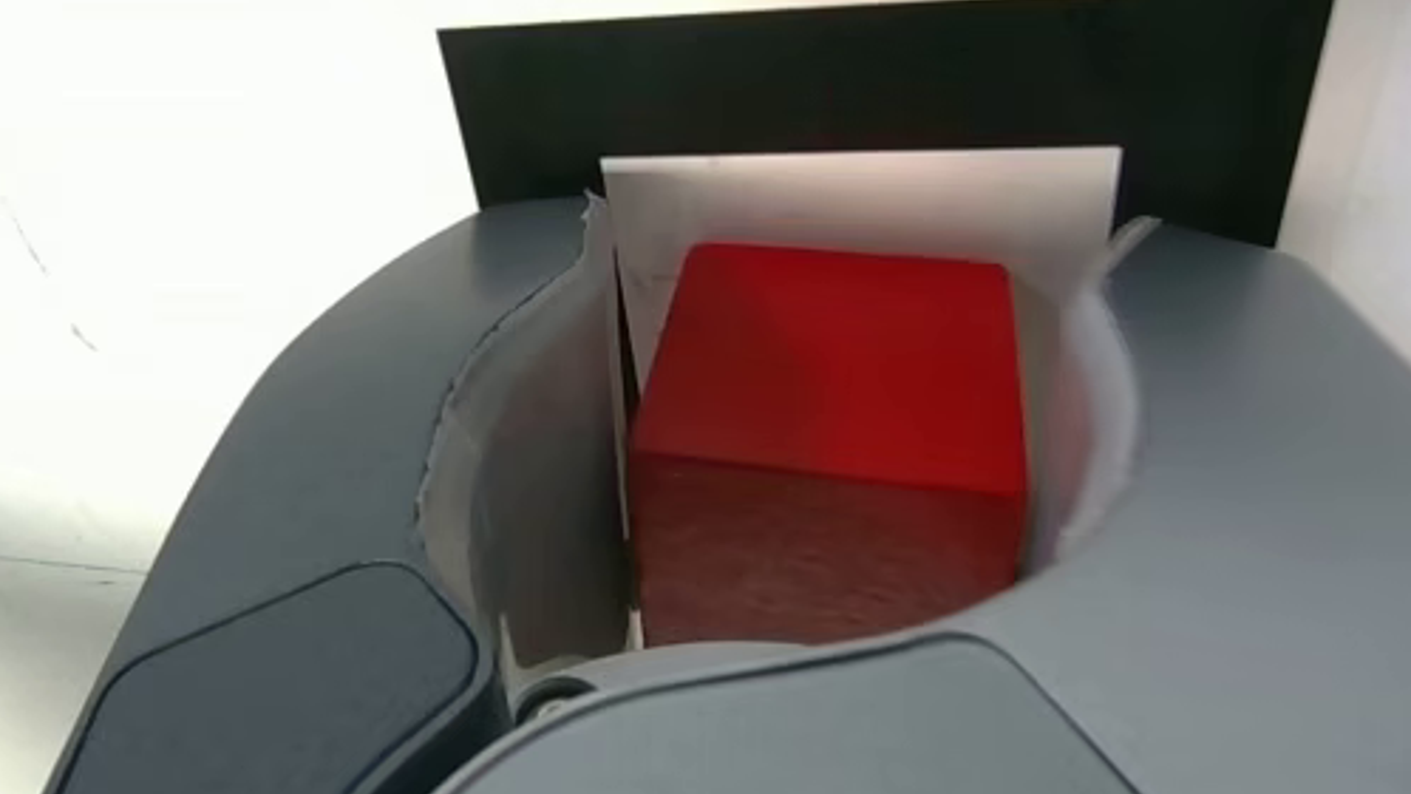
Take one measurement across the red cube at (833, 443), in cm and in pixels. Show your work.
Real size ≈ 4.0 cm
Endpoints: (633, 443), (1024, 443)
Apparent size = 1024 - 633 = 391 px
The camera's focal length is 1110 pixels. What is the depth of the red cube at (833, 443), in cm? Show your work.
Depth = focal length * real size / apparent size = 1110 * 4.0 / 391 = 11.4 cm
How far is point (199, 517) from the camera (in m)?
0.082
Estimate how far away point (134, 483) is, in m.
0.206
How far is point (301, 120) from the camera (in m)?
0.149
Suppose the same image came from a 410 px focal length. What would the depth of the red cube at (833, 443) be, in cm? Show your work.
Depth = focal length * real size / apparent size = 410 * 4.0 / 391 = 4.2 cm
